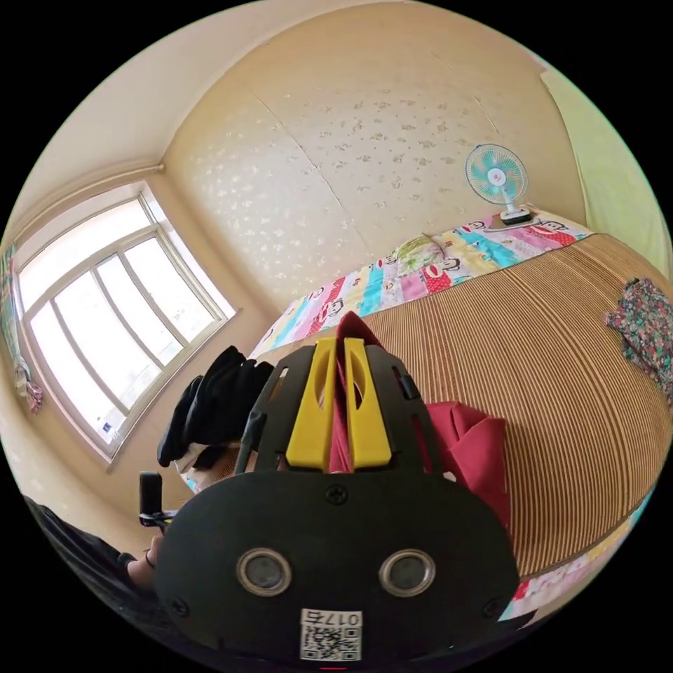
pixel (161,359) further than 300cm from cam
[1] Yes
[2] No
[2] No
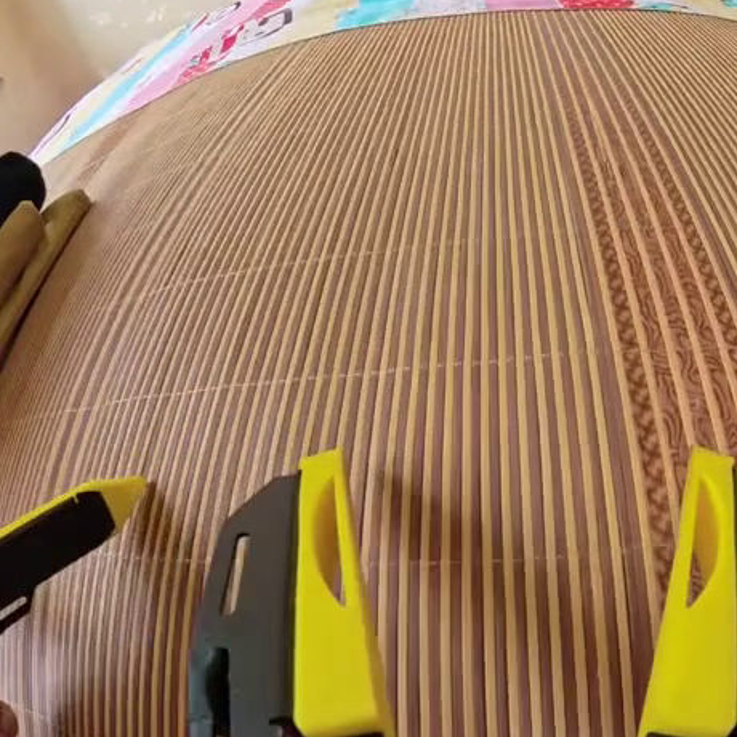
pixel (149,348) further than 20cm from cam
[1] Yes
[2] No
[1] Yes
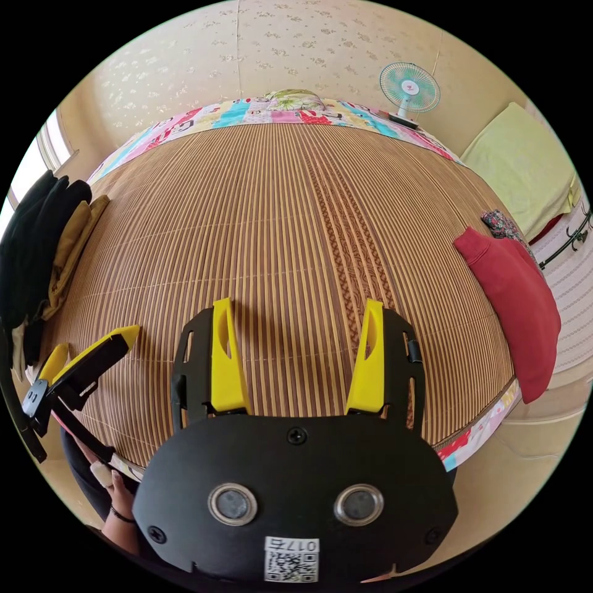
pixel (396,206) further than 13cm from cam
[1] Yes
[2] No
[1] Yes
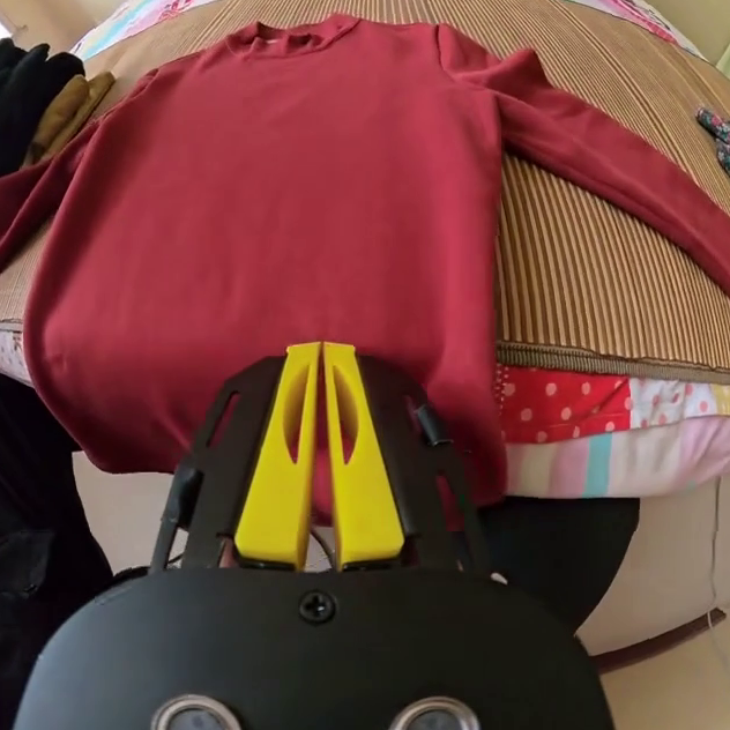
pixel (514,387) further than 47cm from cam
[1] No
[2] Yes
[1] No
